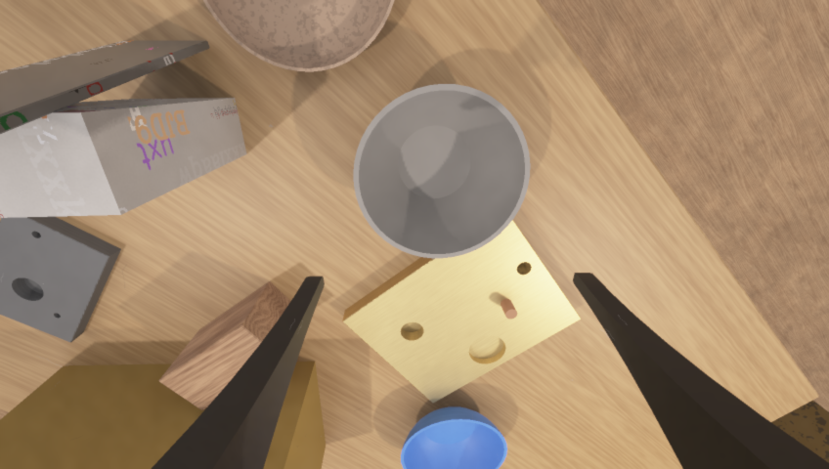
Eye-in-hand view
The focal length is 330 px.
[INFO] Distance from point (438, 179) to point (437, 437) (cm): 29
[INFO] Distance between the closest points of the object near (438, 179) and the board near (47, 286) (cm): 20
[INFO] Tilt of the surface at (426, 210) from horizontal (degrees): 53
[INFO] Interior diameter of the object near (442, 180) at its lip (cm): 10
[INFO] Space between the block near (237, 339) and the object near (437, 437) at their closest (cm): 15
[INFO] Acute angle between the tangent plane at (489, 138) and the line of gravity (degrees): 32
